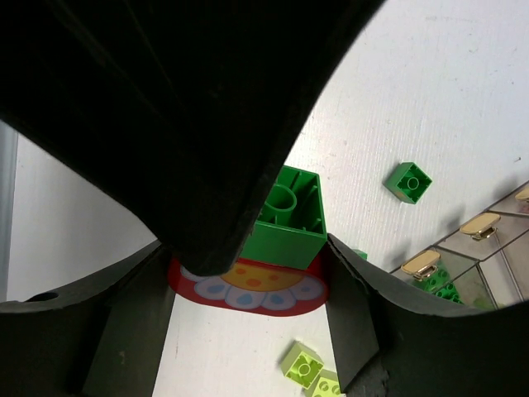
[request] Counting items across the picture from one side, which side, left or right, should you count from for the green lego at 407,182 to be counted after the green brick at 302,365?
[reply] left
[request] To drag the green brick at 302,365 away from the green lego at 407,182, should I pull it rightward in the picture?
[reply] no
